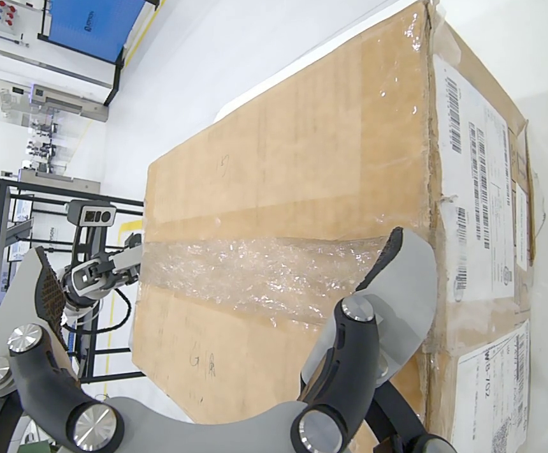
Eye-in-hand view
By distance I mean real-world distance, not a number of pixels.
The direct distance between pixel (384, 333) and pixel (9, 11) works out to 4792 millimetres.
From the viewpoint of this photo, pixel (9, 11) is 2840 millimetres away.
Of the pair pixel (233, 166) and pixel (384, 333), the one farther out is pixel (233, 166).
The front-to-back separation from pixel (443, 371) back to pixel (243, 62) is 1569 millimetres.
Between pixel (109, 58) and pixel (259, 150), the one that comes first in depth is pixel (259, 150).
